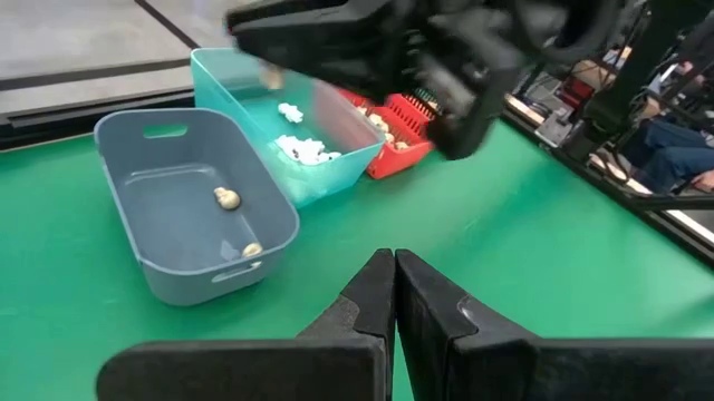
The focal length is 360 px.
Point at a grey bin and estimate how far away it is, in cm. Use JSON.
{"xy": [176, 152], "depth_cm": 30.9}
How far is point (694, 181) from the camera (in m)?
2.056
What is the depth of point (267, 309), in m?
0.268
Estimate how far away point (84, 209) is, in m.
0.266
